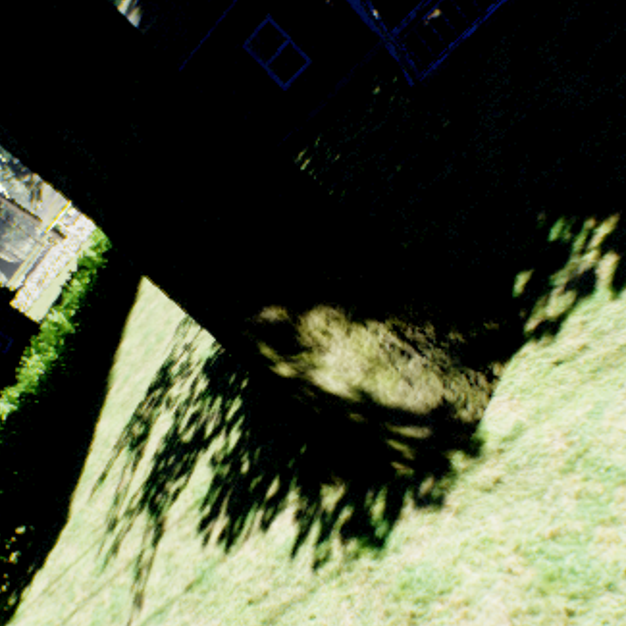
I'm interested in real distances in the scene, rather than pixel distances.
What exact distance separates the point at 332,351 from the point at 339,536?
6.98ft

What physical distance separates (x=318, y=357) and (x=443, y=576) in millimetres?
2057

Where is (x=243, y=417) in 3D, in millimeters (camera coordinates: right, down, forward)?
(-1083, 1642, 9335)

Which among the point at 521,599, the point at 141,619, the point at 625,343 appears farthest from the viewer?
the point at 141,619

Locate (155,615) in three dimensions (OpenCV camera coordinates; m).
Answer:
(-2.06, 3.95, 7.62)

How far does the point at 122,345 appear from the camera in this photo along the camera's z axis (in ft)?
59.7

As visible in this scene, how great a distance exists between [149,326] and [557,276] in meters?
13.0

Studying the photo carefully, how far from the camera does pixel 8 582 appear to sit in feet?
41.3

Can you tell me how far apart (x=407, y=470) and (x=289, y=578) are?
1.70 metres

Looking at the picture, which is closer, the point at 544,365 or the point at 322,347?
the point at 322,347

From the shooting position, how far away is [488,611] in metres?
4.43

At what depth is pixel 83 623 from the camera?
891cm

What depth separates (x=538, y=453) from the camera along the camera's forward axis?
503 centimetres

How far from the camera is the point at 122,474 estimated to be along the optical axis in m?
11.6

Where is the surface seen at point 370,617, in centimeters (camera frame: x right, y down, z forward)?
(49, 265, 515)

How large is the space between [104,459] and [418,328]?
9.68 metres

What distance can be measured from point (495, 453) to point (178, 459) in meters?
6.28

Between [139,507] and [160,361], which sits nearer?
[139,507]

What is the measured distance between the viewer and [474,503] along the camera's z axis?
515 centimetres

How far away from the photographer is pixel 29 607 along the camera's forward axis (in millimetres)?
10847

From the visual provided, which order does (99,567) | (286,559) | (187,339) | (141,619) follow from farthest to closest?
(187,339), (99,567), (141,619), (286,559)

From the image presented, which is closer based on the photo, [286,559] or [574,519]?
[574,519]

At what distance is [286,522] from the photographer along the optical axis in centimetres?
686
